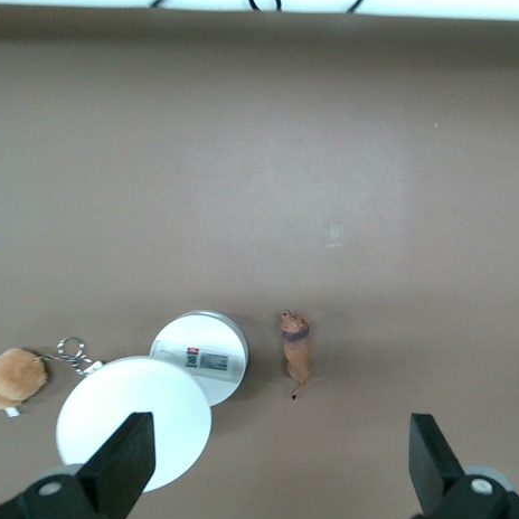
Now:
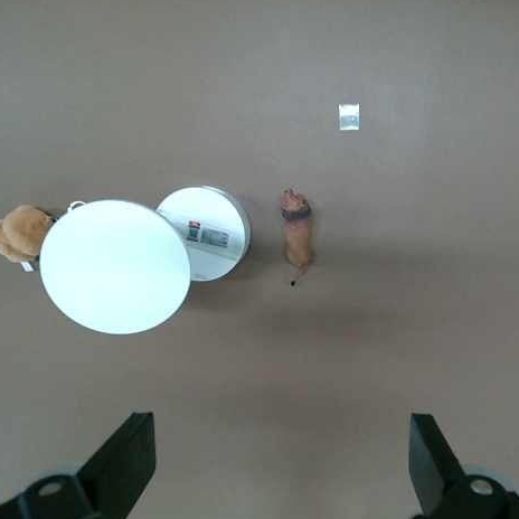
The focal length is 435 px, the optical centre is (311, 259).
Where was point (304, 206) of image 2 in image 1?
[303, 325]
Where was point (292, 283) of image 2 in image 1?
[293, 397]
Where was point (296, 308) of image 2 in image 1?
[299, 421]
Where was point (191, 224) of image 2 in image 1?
[190, 350]
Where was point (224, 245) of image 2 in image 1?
[224, 368]
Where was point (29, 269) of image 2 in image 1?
[14, 414]
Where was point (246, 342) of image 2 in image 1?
[251, 463]
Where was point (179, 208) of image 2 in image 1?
[177, 337]
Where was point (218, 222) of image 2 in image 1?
[217, 346]
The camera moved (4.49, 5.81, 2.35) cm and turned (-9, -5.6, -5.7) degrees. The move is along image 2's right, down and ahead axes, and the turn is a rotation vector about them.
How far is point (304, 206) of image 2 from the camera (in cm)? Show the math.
Match in image 1: (303, 325)
Lens distortion: small
Without the rotation = (303, 325) rotated by (9, 5.6, 5.7) degrees = (342, 257)
Shift in y = 257 - 206 = 51 px
Pixels from centre = 257 - 259 = -2 px
Depth = (focal length × move down - pixels from centre × move ahead) / shift = (435 × 5.81 - (-2) × 2.35) / 51 = (2527.35 - (-4.7)) / 51 = 2532.05 / 51 = 49.6 cm
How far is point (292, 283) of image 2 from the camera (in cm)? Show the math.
Match in image 1: (293, 397)
Lens distortion: small
Without the rotation = (293, 397) rotated by (9, 5.6, 5.7) degrees = (326, 325)
Shift in y = 325 - 283 = 42 px
Pixels from centre = 325 - 259 = 66 px
Depth = (focal length × move down - pixels from centre × move ahead) / shift = (435 × 5.81 - 66 × 2.35) / 42 = (2527.35 - 155.1) / 42 = 2372.25 / 42 = 56.5 cm
